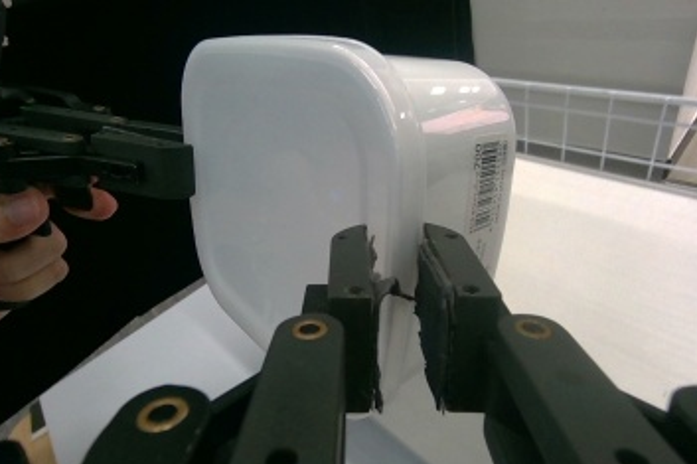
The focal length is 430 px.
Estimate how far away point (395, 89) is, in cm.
10.1
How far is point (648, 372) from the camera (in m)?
0.162
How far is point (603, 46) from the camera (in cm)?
143.5
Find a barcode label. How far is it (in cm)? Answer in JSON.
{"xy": [492, 151], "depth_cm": 14.9}
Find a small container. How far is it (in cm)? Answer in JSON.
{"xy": [346, 137], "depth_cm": 11.6}
